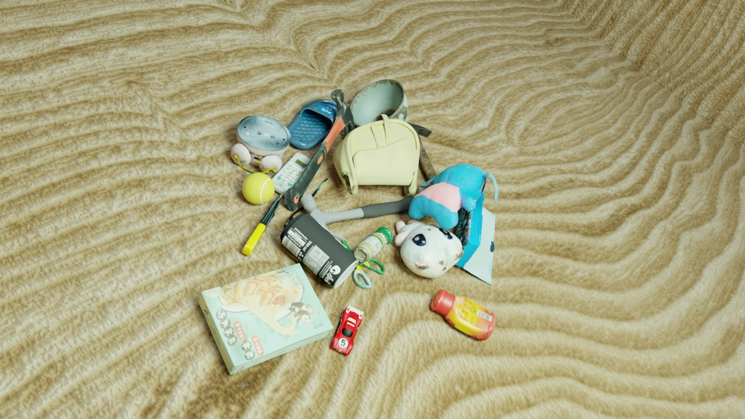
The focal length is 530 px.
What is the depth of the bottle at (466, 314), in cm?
110.6
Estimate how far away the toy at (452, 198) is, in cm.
120.2
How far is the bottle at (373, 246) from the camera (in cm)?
112.5
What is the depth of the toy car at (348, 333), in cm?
98.6
